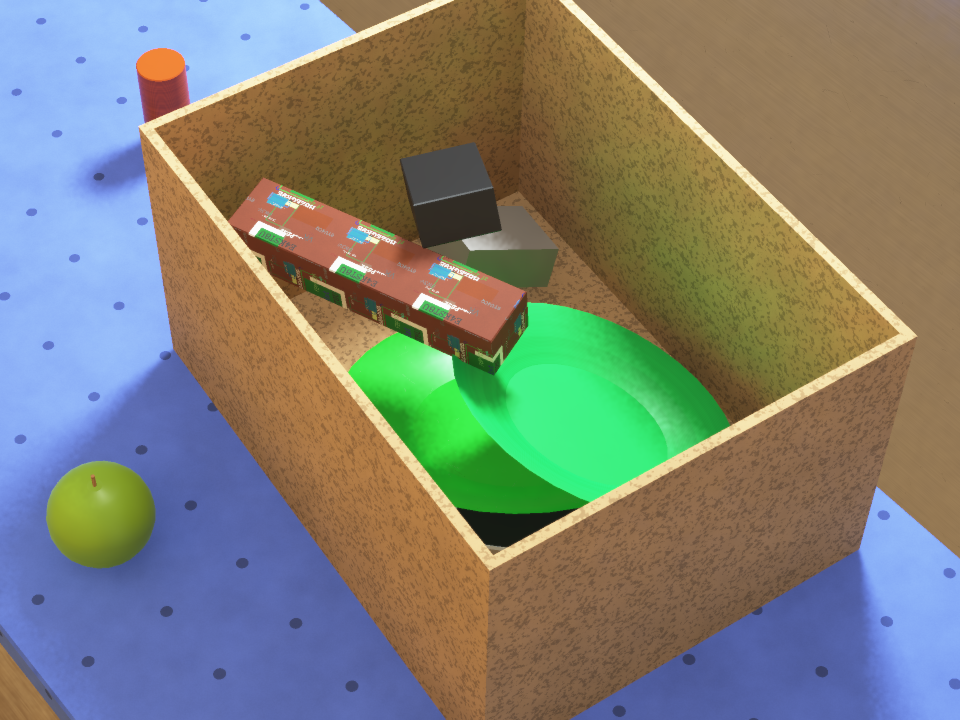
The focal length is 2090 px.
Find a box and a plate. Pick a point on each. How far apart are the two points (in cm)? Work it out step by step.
Box: pixel (382, 276), depth ~ 131.0 cm
Plate: pixel (588, 402), depth ~ 136.0 cm
Difference in the image plane ~ 15.4 cm
Depth difference = 136.0 - 131.0 = 5.0 cm
Total distance = sqrt(difference in the image plane**2 + depth difference**2) = sqrt(15.4**2 + 5.0**2) = 16.2 cm
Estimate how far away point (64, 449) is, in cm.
143.4
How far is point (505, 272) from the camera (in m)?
1.488
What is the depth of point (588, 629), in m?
1.233
